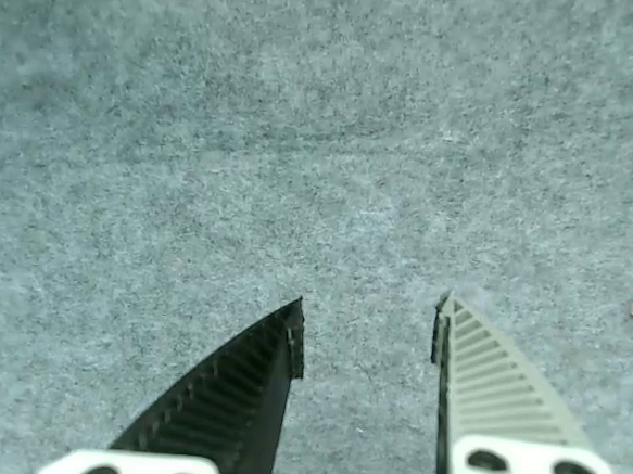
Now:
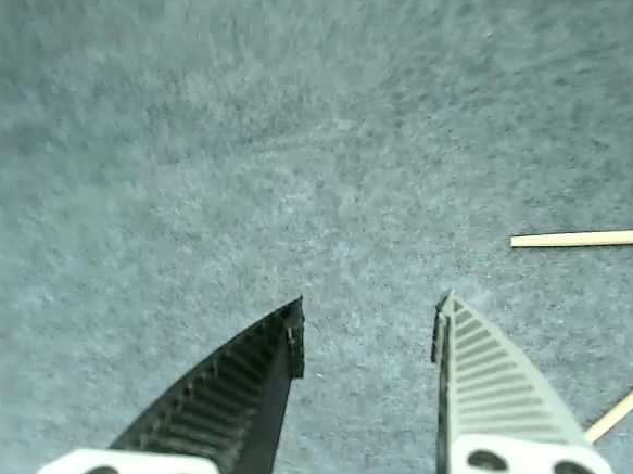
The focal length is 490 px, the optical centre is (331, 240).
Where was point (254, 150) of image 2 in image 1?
[332, 150]
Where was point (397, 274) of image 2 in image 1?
hidden
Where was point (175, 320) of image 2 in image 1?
[191, 338]
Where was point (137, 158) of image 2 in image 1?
[181, 138]
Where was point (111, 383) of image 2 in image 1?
[96, 399]
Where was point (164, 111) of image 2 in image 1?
[226, 86]
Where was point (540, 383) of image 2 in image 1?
on the gripper
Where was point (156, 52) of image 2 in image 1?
[231, 10]
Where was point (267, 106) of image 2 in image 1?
[359, 99]
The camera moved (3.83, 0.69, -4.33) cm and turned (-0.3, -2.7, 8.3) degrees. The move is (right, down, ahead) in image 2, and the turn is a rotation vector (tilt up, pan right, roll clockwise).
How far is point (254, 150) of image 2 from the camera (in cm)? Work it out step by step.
In image 1: (332, 150)
Lens distortion: small
Corrected for the turn = (332, 150) rotated by (0.3, 2.7, -8.3) degrees = (342, 146)
Parallax in x = 342 - 254 = 88 px
Pixels from centre = 342 - 331 = 11 px
Depth = (focal length * move right - pixels from centre * move ahead) / parallax = (490 * 3.83 - 11 * (-4.33)) / 88 = (1876.7 - (-47.63)) / 88 = 1924.33 / 88 = 21.9 cm
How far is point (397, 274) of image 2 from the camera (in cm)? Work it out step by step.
In image 1: hidden, so can't triangulate
Depth by eye ≈ 23.2 cm
